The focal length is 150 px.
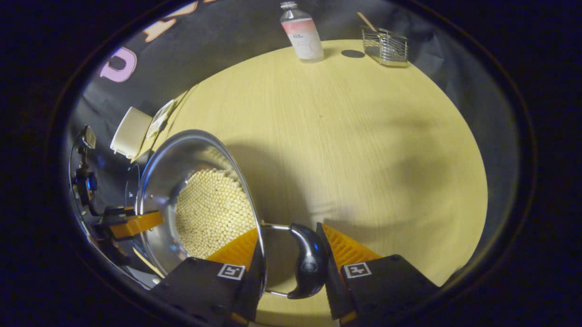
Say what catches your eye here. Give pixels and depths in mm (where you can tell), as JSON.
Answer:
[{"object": "pot", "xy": [177, 163], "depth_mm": 205}, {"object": "bottle", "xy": [302, 32]}, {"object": "wire basket", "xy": [385, 40]}]

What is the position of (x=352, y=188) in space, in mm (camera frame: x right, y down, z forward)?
(71, 32, 163)

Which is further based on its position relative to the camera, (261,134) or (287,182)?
(261,134)

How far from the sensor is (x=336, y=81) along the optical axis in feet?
0.746

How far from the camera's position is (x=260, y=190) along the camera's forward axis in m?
0.195

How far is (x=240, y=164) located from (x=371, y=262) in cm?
21.0

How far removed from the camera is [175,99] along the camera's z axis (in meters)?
0.437

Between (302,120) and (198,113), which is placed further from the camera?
(198,113)

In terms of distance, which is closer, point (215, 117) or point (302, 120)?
point (302, 120)

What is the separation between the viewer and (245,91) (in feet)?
0.953

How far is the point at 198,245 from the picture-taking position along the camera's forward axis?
182 millimetres

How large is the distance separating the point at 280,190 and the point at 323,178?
56mm

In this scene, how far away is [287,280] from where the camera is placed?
0.138 m

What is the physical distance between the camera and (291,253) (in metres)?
0.153

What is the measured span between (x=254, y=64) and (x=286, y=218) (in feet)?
1.485

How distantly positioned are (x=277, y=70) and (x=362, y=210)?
0.357 m

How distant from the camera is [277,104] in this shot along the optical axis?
0.244 m

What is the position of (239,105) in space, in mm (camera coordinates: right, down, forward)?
(-103, -133, 274)
